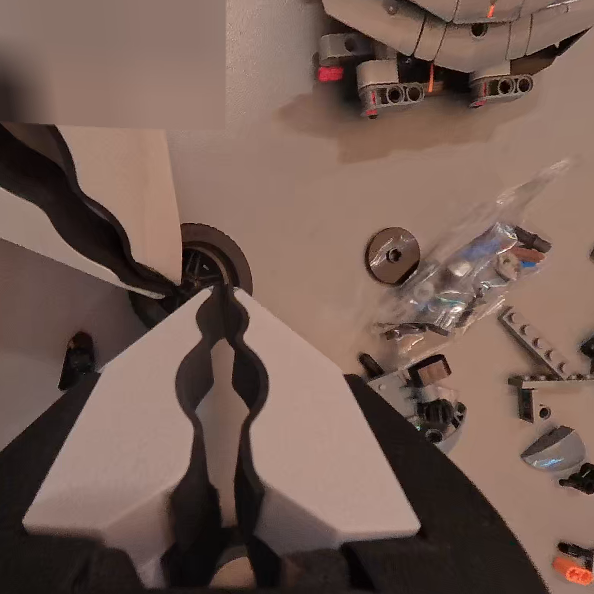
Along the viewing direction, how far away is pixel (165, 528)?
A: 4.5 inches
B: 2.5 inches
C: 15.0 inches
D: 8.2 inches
B
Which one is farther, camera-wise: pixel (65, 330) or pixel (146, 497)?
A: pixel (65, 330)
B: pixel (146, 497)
A
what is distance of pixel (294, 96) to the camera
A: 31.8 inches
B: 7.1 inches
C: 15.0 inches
B
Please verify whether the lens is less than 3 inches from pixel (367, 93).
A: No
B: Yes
A
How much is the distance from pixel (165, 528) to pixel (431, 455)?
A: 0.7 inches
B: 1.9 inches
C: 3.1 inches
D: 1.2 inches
B
